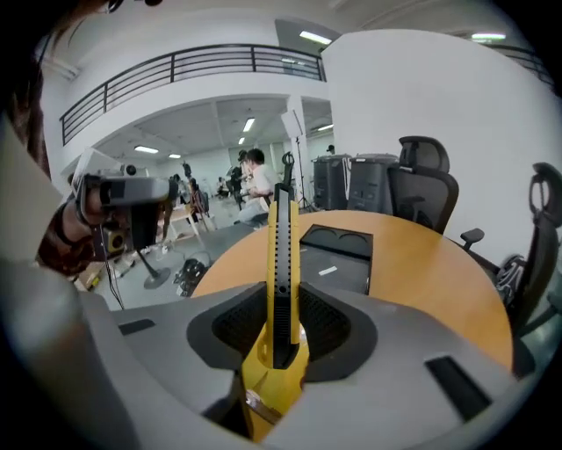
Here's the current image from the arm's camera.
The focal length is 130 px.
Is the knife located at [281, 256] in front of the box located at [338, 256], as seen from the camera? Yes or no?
Yes.

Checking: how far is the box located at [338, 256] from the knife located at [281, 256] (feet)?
Roughly 0.9 ft.

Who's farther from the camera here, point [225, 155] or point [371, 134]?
Point [225, 155] is deeper.

